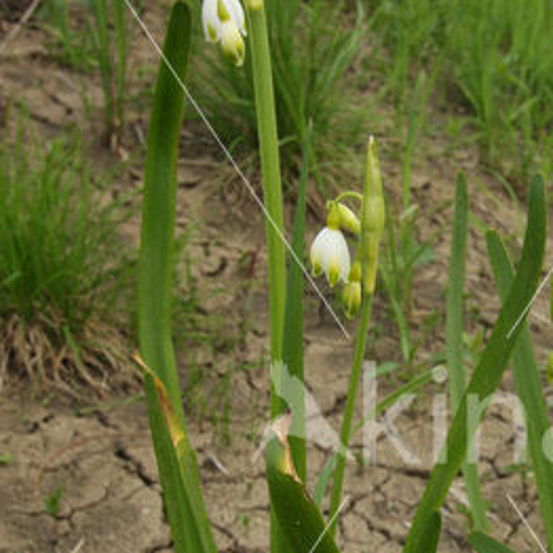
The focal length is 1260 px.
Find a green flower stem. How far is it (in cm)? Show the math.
Location: (269, 178)
Opposite edges: (260, 9), (277, 414)
Apparent span = √((277 − 260)² + (414 − 9)²) = 405 px
Real span ≈ 13.6 cm
Depth = focal length × real span / apparent span = 1260 × 13.6 / 405 = 42.3 cm
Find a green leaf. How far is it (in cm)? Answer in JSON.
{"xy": [480, 385], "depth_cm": 39.3}
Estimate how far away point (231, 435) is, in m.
0.770
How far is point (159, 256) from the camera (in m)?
0.442
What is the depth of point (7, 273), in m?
0.732
